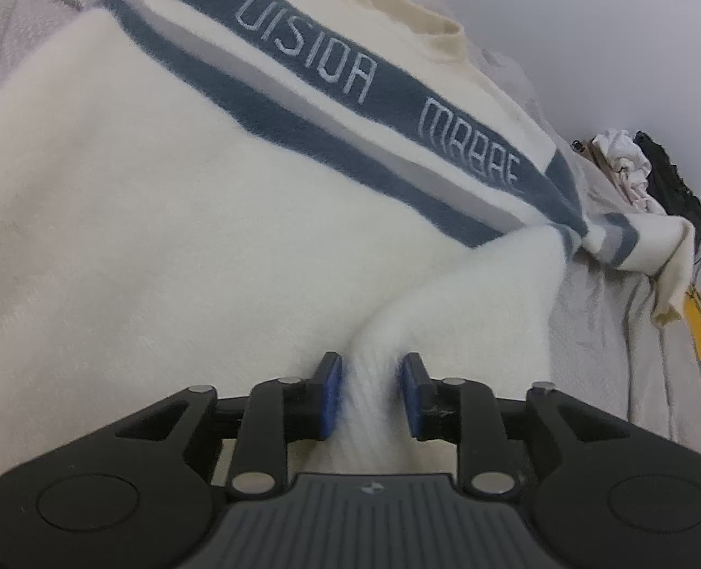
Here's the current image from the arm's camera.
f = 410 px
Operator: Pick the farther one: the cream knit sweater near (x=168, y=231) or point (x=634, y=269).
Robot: point (x=634, y=269)
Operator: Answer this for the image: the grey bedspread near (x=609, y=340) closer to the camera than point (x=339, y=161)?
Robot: no
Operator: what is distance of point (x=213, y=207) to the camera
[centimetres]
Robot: around 19.0 cm
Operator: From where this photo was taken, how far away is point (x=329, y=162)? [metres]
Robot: around 0.260 m
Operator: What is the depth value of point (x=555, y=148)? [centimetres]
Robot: around 54.8 cm
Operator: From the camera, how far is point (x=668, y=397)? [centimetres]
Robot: around 44.7 cm
